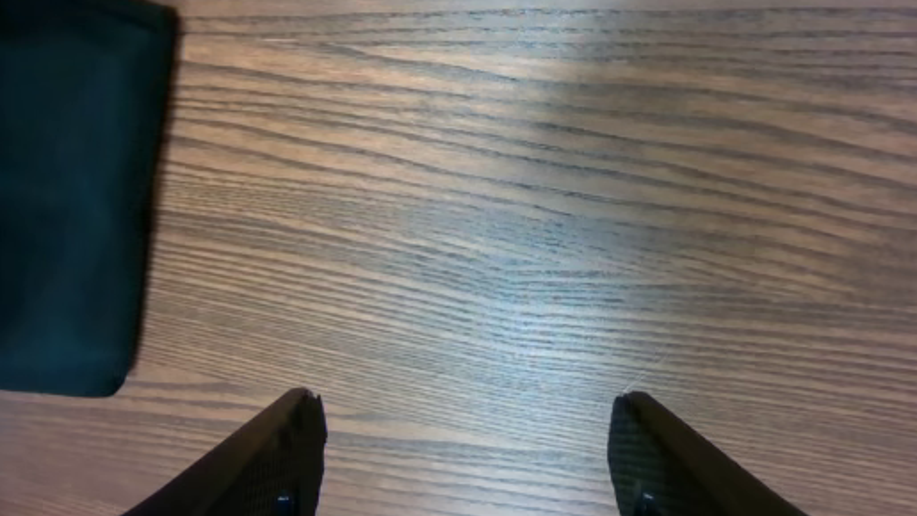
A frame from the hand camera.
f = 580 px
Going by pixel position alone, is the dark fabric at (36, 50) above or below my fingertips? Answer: Above
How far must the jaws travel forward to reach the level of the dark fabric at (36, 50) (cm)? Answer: 15.2 cm
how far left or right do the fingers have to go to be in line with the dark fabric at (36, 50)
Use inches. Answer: Left 6.5 in
